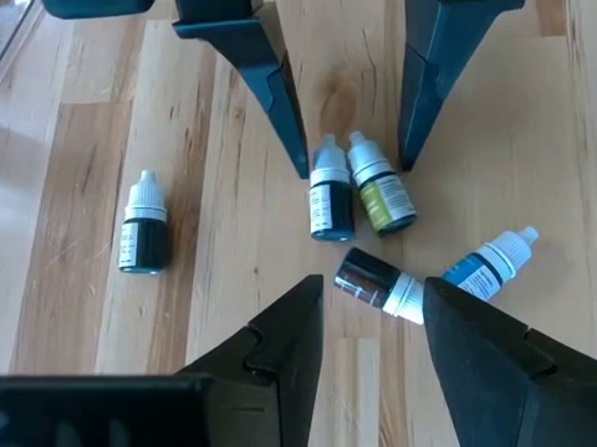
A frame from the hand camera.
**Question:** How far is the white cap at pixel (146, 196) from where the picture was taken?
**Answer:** Around 18.7 cm.

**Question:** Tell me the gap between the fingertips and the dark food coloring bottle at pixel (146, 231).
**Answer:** Around 12.4 cm.

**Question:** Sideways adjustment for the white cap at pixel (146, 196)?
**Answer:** Left 10.3 cm.

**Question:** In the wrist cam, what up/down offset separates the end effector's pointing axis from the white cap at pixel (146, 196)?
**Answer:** Up 0.5 cm.

